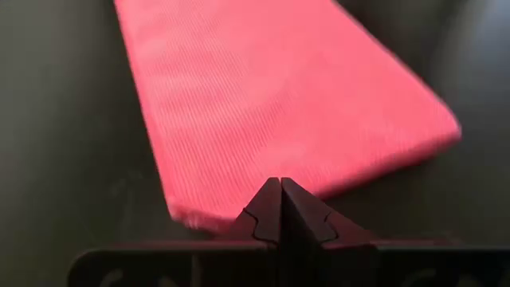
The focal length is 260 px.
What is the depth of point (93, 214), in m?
0.130
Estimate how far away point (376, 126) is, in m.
0.128
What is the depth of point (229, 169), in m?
0.122
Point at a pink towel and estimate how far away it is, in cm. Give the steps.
Position in the image: (280, 98)
Edge pixels: (145, 120), (391, 55)
Apparent span = √((391 − 145)² + (120 − 55)²) = 254 px
Real span ≈ 14.5 cm
Distance = focal length × real span ÷ apparent span = 260 × 14.5 ÷ 254 = 14.8 cm
